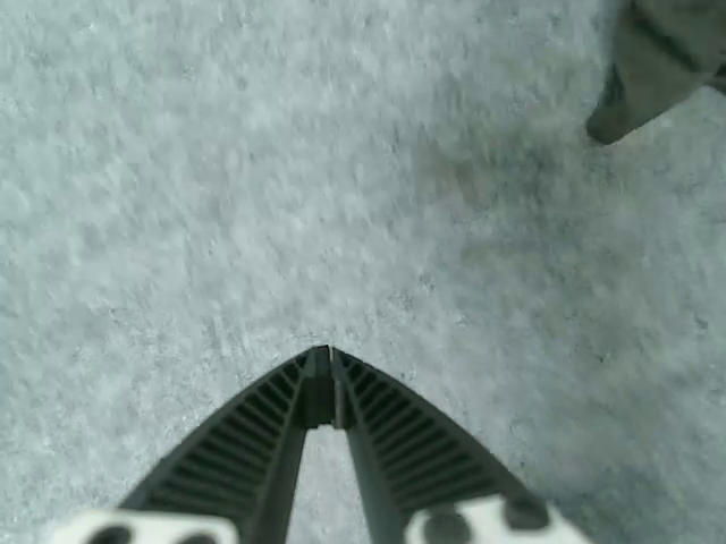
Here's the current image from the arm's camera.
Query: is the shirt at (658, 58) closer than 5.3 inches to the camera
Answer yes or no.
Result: no
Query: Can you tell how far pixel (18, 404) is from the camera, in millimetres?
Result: Roughly 275 millimetres.
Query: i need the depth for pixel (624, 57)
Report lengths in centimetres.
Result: It's about 23.6 centimetres away.
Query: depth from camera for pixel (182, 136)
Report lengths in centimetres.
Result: 26.3 centimetres.
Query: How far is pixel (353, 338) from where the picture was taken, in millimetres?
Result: About 254 millimetres from the camera.
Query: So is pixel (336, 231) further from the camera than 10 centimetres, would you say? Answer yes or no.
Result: yes
